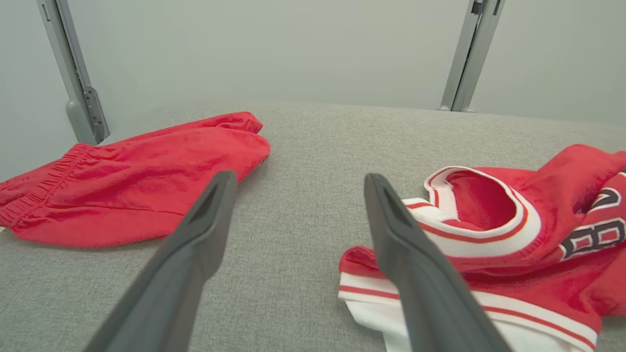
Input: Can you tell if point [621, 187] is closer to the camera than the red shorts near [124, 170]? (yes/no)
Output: Yes.
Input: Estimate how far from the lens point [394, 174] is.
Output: 33.5cm.
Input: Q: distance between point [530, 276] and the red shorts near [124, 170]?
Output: 31.7cm.
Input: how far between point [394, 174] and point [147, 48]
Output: 75.8cm.
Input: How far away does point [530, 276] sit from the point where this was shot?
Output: 22.4cm.
